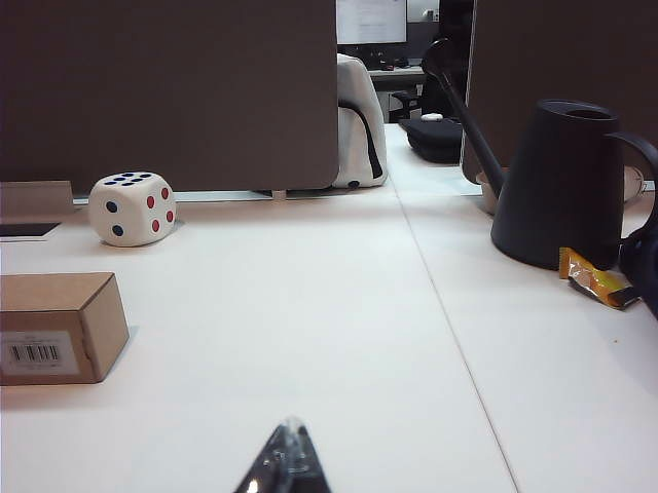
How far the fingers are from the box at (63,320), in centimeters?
31.9 centimetres
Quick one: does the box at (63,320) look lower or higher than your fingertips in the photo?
higher
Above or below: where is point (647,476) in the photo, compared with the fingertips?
below
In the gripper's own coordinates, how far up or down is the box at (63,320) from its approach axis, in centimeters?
down 14.9 centimetres
